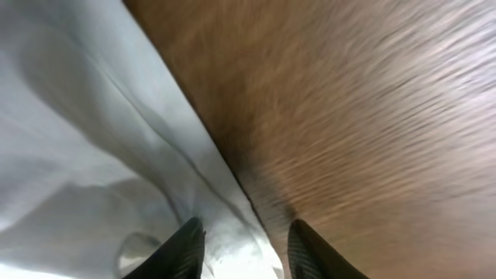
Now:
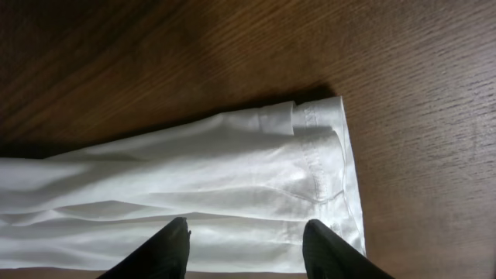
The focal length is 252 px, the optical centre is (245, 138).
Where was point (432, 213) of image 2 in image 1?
out of view
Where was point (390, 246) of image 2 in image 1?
out of view
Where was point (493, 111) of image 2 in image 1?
out of view
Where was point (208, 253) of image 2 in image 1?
out of view
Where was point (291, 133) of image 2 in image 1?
out of view
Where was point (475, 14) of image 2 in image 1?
out of view
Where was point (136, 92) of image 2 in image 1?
out of view
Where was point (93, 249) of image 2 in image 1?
out of view
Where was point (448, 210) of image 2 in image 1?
out of view
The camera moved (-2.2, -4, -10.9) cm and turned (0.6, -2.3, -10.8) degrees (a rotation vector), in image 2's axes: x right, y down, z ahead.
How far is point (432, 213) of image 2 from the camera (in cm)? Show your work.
In image 1: out of view, so can't triangulate
Estimated depth ≈ 16.7 cm
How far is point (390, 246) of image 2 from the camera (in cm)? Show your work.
In image 1: out of view, so can't triangulate
Estimated depth ≈ 18.9 cm
